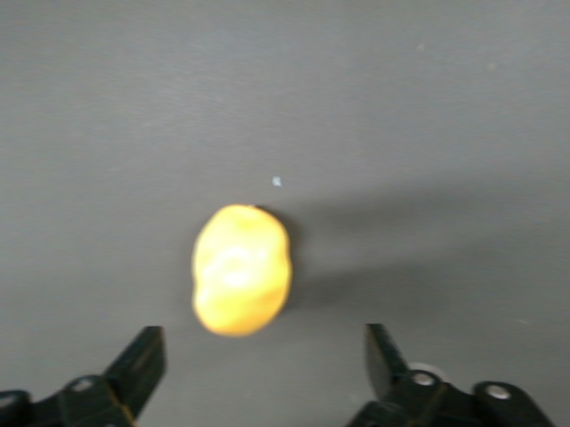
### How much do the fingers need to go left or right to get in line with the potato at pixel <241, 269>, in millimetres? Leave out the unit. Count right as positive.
-21

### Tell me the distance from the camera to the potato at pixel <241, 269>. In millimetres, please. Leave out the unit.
232

